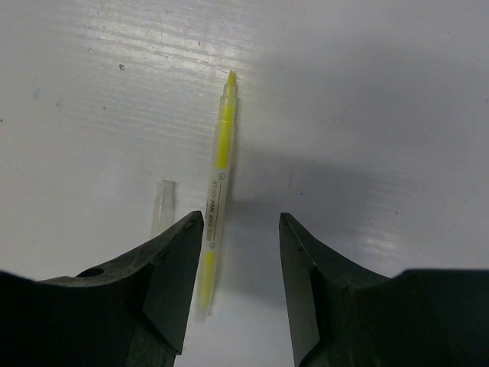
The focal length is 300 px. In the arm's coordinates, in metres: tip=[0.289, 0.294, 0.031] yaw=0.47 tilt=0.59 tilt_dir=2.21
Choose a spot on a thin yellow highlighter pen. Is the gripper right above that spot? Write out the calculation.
Thin yellow highlighter pen: at (218, 183)
Going straight down, the gripper lands at: (243, 207)
Offset right in the image ≈ -0.014 m
Offset up in the image ≈ 0.014 m
Image right, in the arm's axes = (cos(yaw), sin(yaw)) = (cos(0.47), sin(0.47)) = (0.892, 0.453)
Image up, in the arm's axes = (-sin(yaw), cos(yaw)) = (-0.453, 0.892)
Move = offset right × image right + offset up × image up = -0.014 × (0.892, 0.453) + 0.014 × (-0.453, 0.892) = (-0.019, 0.006) m
Target = tip + move = (0.289, 0.294) + (-0.019, 0.006) = (0.270, 0.300) m
Length of the move = √((-0.019)² + 0.006²) = 0.01992 m
Lined up (within 0.02 m)? 0.01992 < 0.02, so yes
